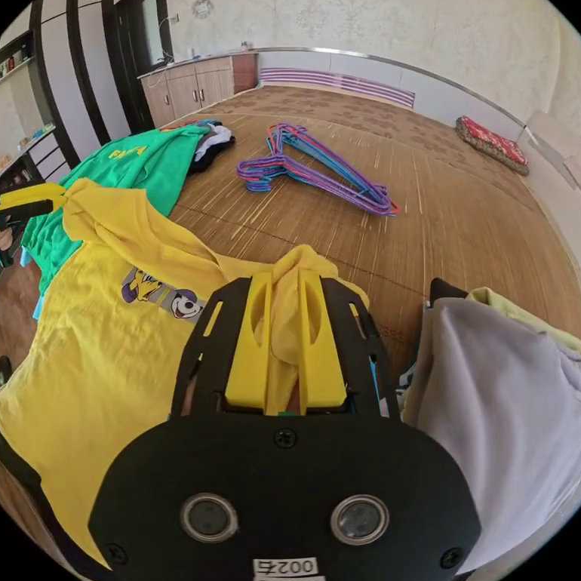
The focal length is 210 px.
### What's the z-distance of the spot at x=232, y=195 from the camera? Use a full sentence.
The spot at x=232, y=195 appears at a camera distance of 0.545 m.

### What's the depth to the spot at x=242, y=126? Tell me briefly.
The scene depth at the spot at x=242, y=126 is 0.876 m.

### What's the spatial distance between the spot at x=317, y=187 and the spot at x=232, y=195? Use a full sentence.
The spot at x=317, y=187 and the spot at x=232, y=195 are 0.252 m apart.

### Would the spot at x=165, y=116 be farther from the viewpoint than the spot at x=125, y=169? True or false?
True.

